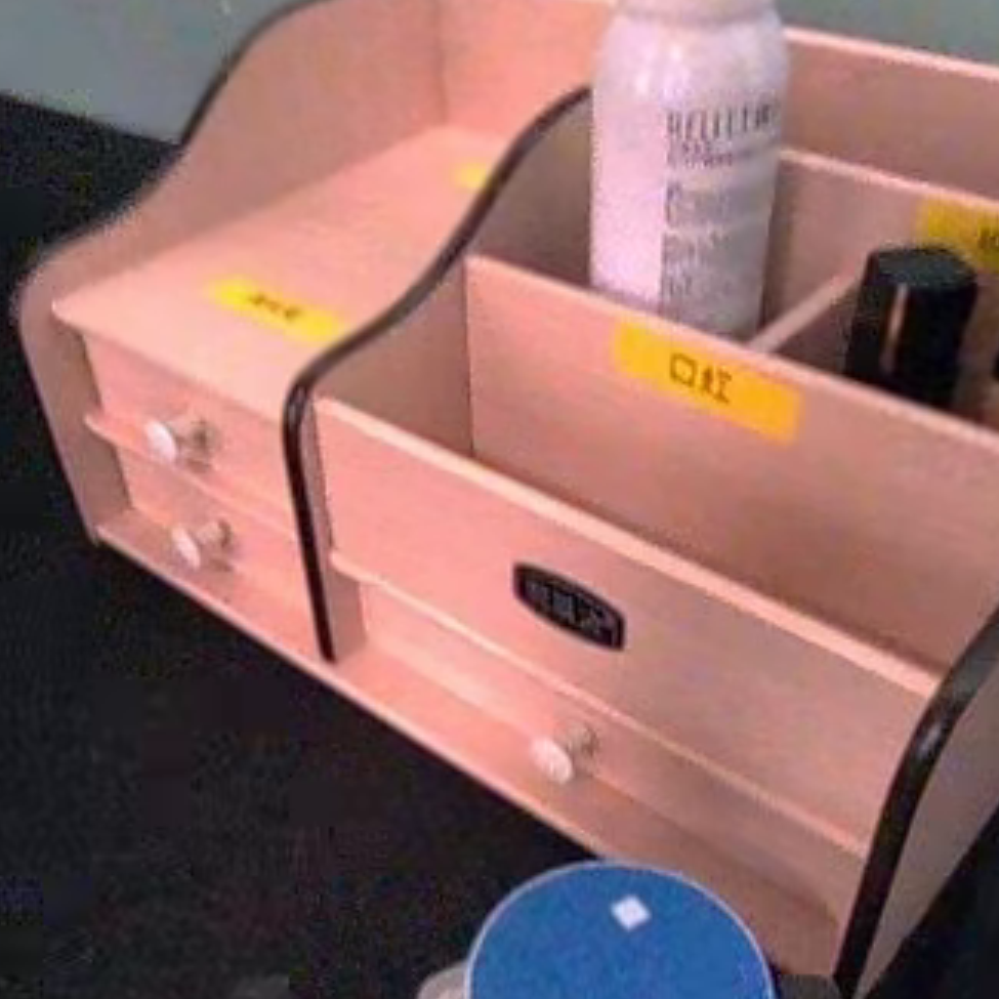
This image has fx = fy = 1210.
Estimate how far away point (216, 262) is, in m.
0.36
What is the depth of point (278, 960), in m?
0.28
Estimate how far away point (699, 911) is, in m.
0.22
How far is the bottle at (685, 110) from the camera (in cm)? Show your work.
Physical size ~ 4.2 cm
Edges: (595, 106), (782, 116)
Size in pixels = sqrt((782 - 595)**2 + (116 - 106)**2) = 187 px
Depth = focal length * physical size / size in pixels = 1210 * 4.2 / 187 = 27.2 cm
